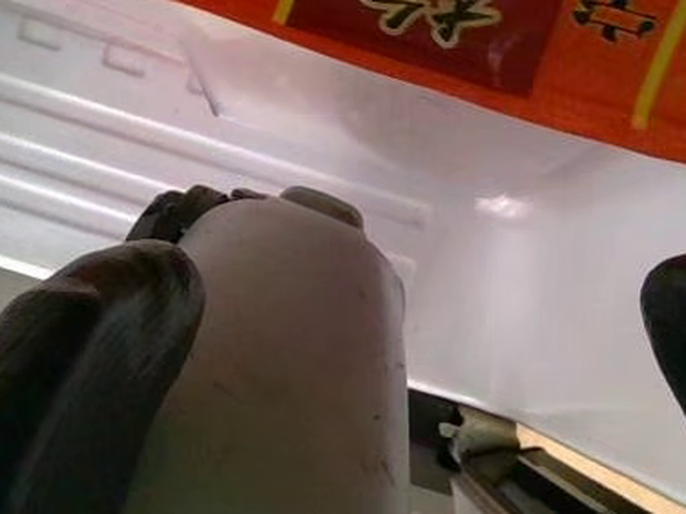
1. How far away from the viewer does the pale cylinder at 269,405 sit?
111mm.
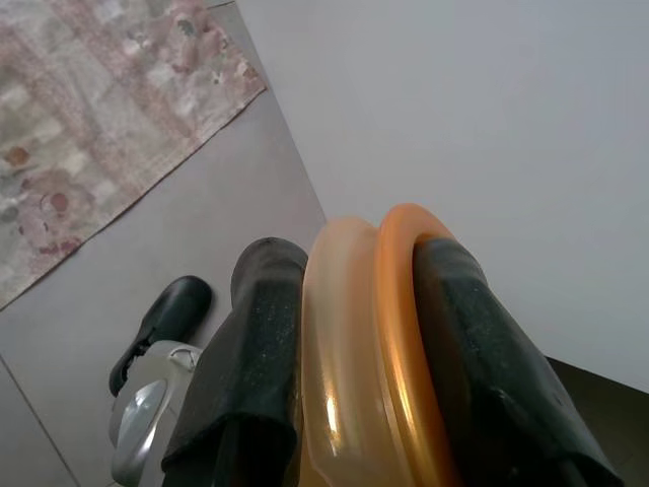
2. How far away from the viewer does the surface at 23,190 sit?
556mm.
